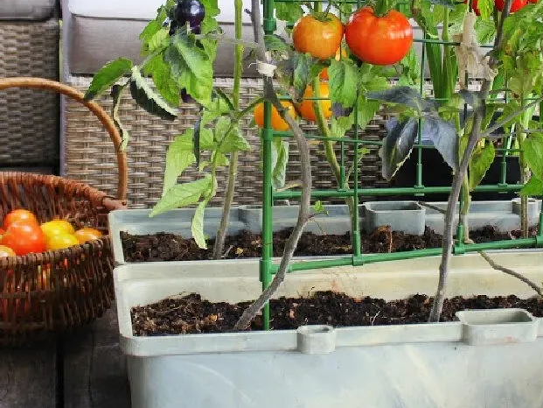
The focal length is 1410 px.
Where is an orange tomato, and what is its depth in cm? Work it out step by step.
Location: (318, 35)
Edge pixels: (292, 36), (343, 34)
Apparent span = √((343 - 292)² + (36 - 34)²) = 51 px
Real span ≈ 5.4 cm
Depth = focal length × real span / apparent span = 1410 × 5.4 / 51 = 149.3 cm
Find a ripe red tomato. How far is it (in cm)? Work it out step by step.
Location: (379, 36)
Edge pixels: (345, 30), (412, 42)
Apparent span = √((412 - 345)² + (42 - 30)²) = 68 px
Real span ≈ 7.1 cm
Depth = focal length × real span / apparent span = 1410 × 7.1 / 68 = 147.2 cm
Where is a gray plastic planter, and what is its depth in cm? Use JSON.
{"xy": [340, 220], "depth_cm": 198.2}
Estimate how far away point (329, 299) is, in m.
1.722
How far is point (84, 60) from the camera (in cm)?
253.3
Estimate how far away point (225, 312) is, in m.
1.689
